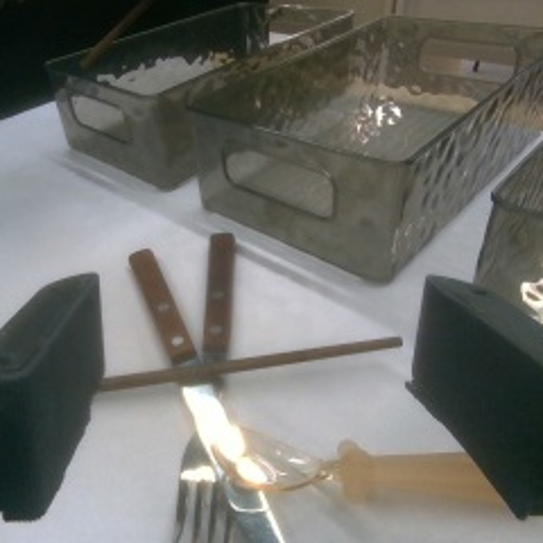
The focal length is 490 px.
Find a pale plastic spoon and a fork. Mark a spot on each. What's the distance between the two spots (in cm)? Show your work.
Pale plastic spoon: at (265, 467), depth ≈ 19.9 cm
Fork: at (202, 510), depth ≈ 18.5 cm
Difference across the image ≈ 2.8 cm
Depth difference = 19.9 - 18.5 = 1.4 cm
Distance = sqrt(difference across the image^2 + depth difference^2) = sqrt(2.8^2 + 1.4^2) = 3.1 cm
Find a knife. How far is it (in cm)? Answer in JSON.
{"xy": [252, 514], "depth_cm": 18.5}
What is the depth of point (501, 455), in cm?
8.0
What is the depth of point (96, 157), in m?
0.438
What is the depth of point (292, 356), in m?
0.230
